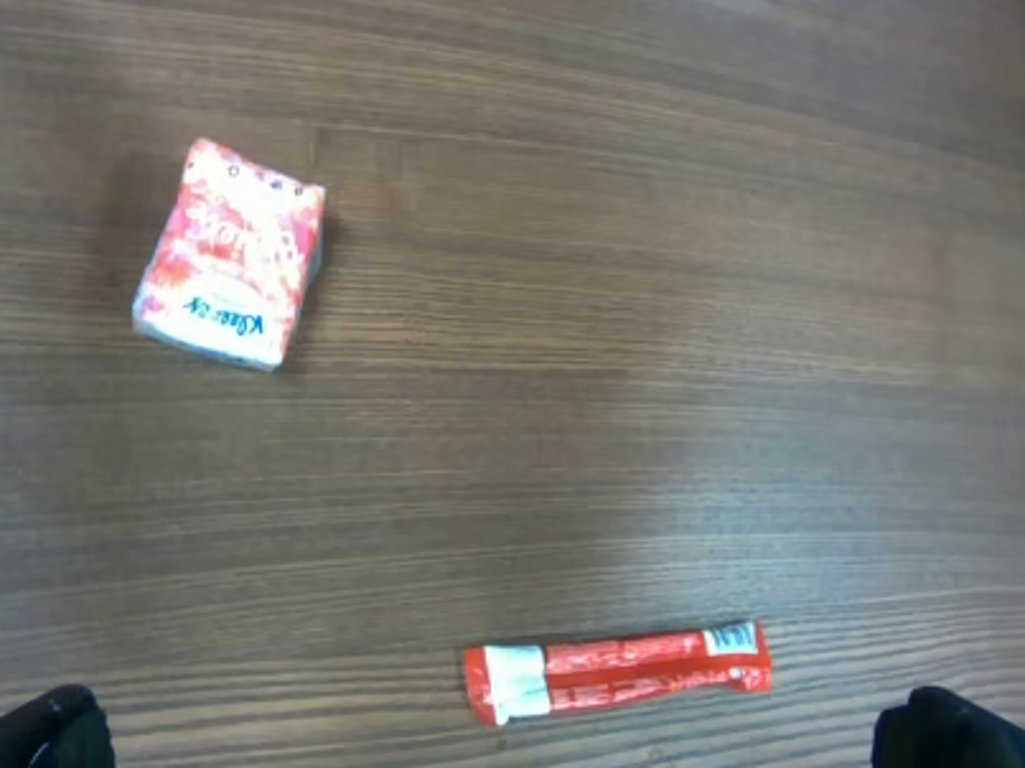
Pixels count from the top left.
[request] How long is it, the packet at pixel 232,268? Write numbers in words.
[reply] Three inches.
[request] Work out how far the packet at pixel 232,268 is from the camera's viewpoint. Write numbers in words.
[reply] Twelve inches.
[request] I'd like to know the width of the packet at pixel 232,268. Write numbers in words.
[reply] Two inches.
